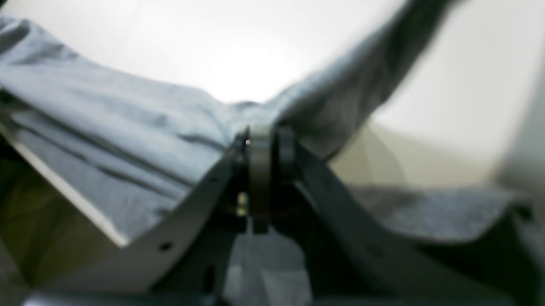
<question>Which sits closer to the camera, the spot at pixel <363, 232> or the spot at pixel <452, 126>, in this frame? Return JSON.</question>
<answer>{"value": "spot at pixel <363, 232>"}</answer>
<question>The spot at pixel <182, 236> closer than the spot at pixel <509, 167>? Return JSON.</question>
<answer>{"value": true}</answer>
<question>Of the spot at pixel <428, 108> and the spot at pixel <283, 75>, which lies nearer to the camera? Return JSON.</question>
<answer>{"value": "spot at pixel <428, 108>"}</answer>
<question>what depth is the spot at pixel <543, 125> at
In inches, please. Return JSON.</question>
<answer>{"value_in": 7.2}</answer>
<question>What's the spatial distance between the spot at pixel <428, 108> and the spot at pixel <363, 232>, in inches? Return JSON.</question>
<answer>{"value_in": 7.3}</answer>
